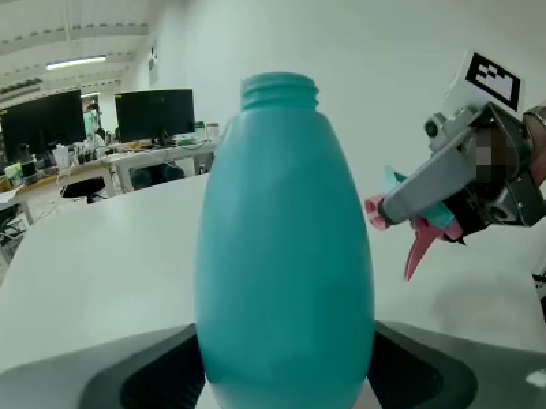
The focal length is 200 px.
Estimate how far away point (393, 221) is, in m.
0.156
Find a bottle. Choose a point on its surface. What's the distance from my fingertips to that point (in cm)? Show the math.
Where the fingertips would meet: pixel (301, 320), depth: about 11.0 cm
Bottle: pixel (283, 282), depth: about 5.4 cm
Forward = object depth - fingertip depth = 5.4 - 11.0 = -5.6 cm
Right of the fingertips: about -0.9 cm
Down from the fingertips: about -3.8 cm
Total distance = sqrt(forward^2 + right^2 + down^2) = sqrt((-5.6)^2 + (-0.9)^2 + (-3.8)^2) = 6.8 cm
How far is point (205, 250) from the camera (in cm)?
6.0
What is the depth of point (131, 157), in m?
1.125
